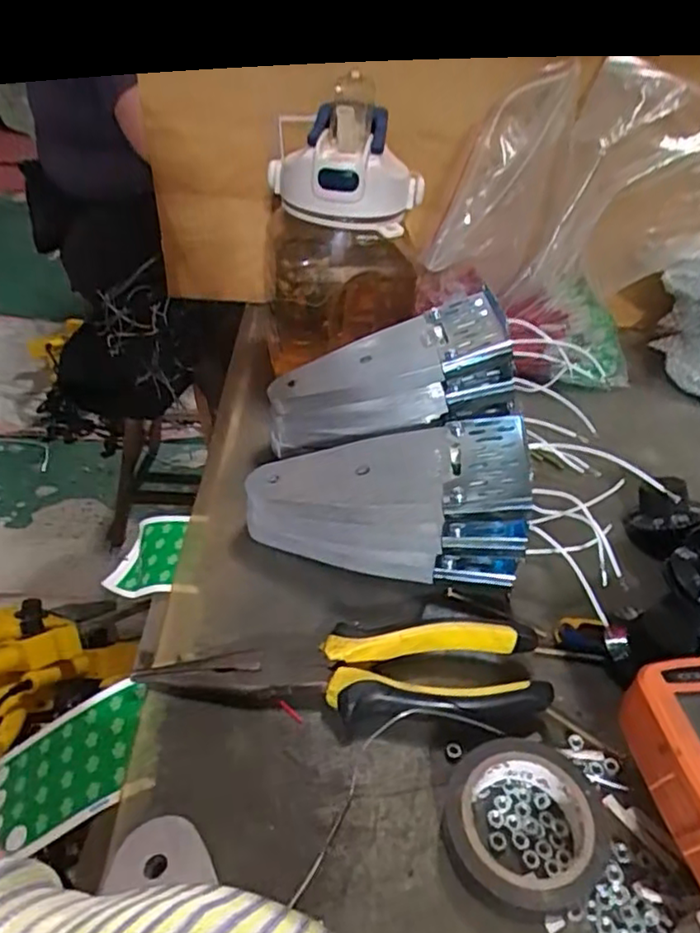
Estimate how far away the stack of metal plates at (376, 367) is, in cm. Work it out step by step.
Edges: (270, 421), (511, 341)
Physical size ≈ 17.4 cm
Size in pixels = √((511 − 270)² + (421 − 341)²) = 254 px
Focal length ≈ 650 px
Distance from the camera = focal length × physical size ÷ size in pixels = 650 × 17.4 ÷ 254 = 44.5 cm
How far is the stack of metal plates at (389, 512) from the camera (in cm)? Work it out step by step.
Edges: (245, 514), (532, 499)
Physical size ≈ 16.7 cm
Size in pixels = √((532 − 245)² + (514 − 499)²) = 287 px
Distance from the camera = focal length × physical size ÷ size in pixels = 650 × 16.7 ÷ 287 = 37.8 cm
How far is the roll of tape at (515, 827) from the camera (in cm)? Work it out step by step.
Edges: (522, 738), (522, 914)
Physical size ≈ 7.1 cm
Size in pixels = 914 − 738 = 176 px
Distance from the camera = focal length × physical size ÷ size in pixels = 650 × 7.1 ÷ 176 = 26.2 cm
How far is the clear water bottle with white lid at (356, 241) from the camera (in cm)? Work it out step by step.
Edges: (348, 73), (352, 342)
Physical size ≈ 21.5 cm
Size in pixels = √((352 − 348)² + (342 − 73)²) = 269 px
Distance from the camera = focal length × physical size ÷ size in pixels = 650 × 21.5 ÷ 269 = 52.0 cm
